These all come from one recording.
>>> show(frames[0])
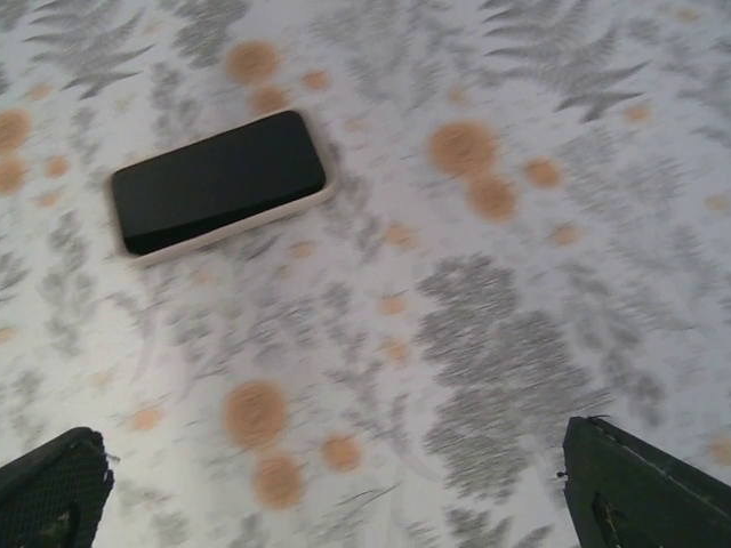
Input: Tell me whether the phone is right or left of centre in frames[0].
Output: left
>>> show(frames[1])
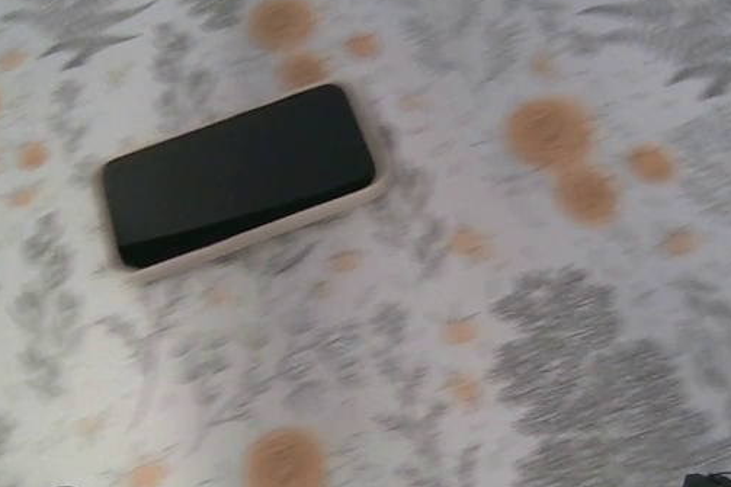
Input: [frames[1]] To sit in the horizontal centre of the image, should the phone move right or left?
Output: right
